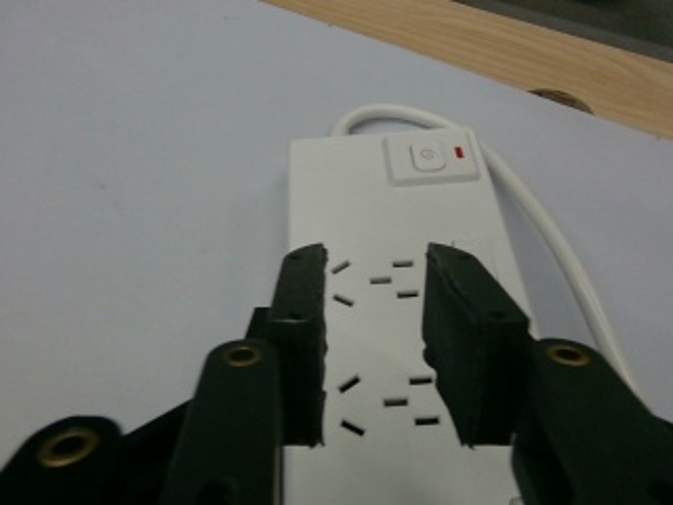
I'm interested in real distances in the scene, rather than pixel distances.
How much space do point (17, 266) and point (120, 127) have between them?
94mm

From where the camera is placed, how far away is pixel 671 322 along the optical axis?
7.14 inches

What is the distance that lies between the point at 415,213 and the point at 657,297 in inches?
4.19

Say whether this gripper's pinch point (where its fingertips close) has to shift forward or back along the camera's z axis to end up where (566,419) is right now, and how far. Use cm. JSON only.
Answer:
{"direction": "back", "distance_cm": 5.5}

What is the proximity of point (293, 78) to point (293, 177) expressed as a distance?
10.4 centimetres

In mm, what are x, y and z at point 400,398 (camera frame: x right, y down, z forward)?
(20, 47, 145)

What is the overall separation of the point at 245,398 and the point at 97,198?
20.5cm

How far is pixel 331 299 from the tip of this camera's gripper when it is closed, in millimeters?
55

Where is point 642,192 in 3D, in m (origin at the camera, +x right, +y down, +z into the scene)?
(0.145, -0.029, 0.216)

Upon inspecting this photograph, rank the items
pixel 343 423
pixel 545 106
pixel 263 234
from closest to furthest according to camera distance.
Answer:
pixel 343 423
pixel 263 234
pixel 545 106

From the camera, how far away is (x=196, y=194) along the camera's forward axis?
22.8 centimetres

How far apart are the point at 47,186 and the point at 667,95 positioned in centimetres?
36.4

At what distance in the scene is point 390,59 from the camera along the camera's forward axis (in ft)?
0.911

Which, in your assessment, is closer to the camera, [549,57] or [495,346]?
[495,346]

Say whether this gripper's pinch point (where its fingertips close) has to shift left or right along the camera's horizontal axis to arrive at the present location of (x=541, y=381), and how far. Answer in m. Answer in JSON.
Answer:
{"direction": "right", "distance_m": 0.021}

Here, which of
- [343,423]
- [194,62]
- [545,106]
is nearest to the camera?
[343,423]

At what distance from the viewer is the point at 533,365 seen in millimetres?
69

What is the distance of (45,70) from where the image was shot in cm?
29.0

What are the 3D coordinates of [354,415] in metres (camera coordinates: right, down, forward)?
(0.006, 0.051, 0.143)

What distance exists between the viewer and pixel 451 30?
0.327 m

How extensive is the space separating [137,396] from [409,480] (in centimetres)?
10.7

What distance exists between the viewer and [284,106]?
26.0 cm

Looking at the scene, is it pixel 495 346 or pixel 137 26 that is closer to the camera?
pixel 495 346

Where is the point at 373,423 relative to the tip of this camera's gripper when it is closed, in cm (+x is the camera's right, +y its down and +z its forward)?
(0.3, 4.7, 2.9)

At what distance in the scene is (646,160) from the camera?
0.226 meters

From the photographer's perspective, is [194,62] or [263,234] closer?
[263,234]

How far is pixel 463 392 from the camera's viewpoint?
79 mm
